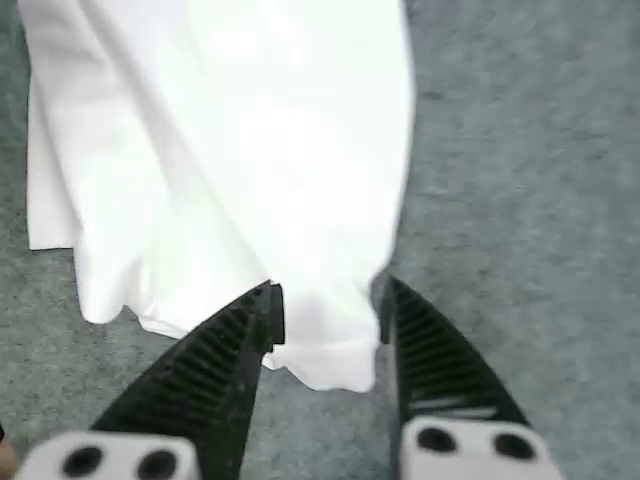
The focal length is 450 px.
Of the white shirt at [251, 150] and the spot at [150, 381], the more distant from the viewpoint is the white shirt at [251, 150].
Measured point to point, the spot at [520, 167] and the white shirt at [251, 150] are 132mm apart.
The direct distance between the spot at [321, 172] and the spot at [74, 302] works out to 126mm.
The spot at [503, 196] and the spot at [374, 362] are 109mm apart.
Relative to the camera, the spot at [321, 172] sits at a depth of 207mm.
